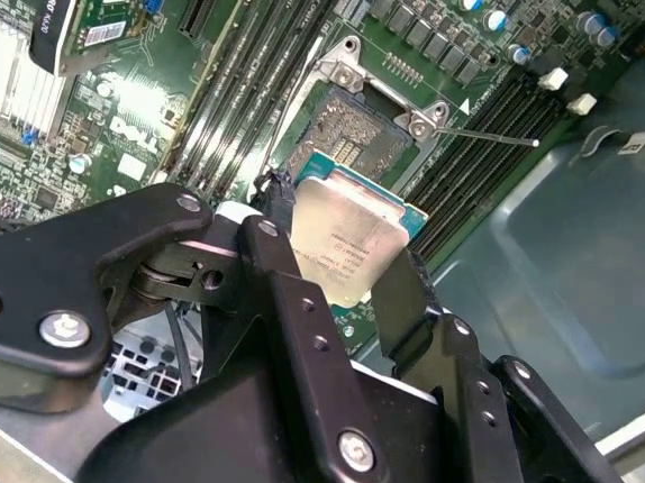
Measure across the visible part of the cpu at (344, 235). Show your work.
Actual span ≈ 4.1 cm
Edges: (295, 201), (388, 265)
Apparent span = sqrt((388 - 295)^2 + (265 - 201)^2) = 113 px
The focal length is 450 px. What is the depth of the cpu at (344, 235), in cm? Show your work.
Depth = focal length * actual span / apparent span = 450 * 4.1 / 113 = 16.3 cm
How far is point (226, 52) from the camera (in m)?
0.21
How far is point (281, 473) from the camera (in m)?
0.06
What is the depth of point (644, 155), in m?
0.19
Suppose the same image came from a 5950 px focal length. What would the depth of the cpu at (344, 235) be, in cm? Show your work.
Depth = focal length * actual span / apparent span = 5950 * 4.1 / 113 = 215.9 cm
